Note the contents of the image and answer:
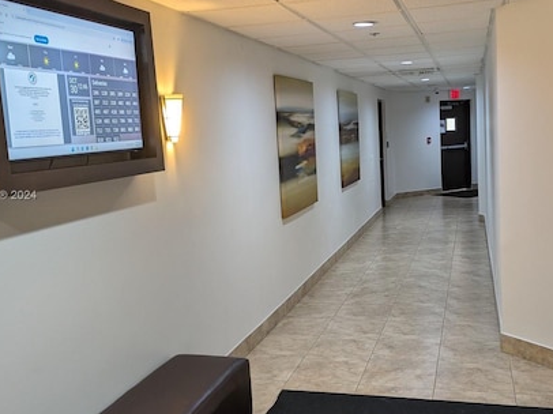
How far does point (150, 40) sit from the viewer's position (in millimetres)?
2848

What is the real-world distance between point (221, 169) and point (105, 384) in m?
1.71

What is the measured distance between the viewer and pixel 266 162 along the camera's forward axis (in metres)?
4.91

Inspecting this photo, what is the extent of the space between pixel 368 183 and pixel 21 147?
7902 mm

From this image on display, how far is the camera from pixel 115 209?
9.37ft

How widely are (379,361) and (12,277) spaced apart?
274 centimetres

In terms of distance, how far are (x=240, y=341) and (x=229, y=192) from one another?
1089 mm

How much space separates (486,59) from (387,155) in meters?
6.49

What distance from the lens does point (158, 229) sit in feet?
10.7

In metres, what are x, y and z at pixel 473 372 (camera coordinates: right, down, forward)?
(1.30, 1.09, 3.92)

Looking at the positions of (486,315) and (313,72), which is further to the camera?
(313,72)

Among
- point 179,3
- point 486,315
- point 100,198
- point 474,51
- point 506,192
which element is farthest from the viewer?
point 474,51

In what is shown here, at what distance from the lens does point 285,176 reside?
5270 millimetres

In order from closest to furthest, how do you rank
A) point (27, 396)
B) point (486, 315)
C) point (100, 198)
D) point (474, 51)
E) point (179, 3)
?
1. point (27, 396)
2. point (100, 198)
3. point (179, 3)
4. point (486, 315)
5. point (474, 51)

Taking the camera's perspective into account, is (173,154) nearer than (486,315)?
Yes

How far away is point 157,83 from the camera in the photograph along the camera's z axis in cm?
321

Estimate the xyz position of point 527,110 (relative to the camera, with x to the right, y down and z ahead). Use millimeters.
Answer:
(1624, -621, 3787)

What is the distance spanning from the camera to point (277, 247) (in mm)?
5132

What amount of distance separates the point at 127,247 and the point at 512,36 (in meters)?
2.74

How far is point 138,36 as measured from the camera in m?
2.79

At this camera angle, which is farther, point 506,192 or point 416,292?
point 416,292

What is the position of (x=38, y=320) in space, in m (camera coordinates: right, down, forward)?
(-0.92, 0.44, 2.35)

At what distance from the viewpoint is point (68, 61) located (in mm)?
2338
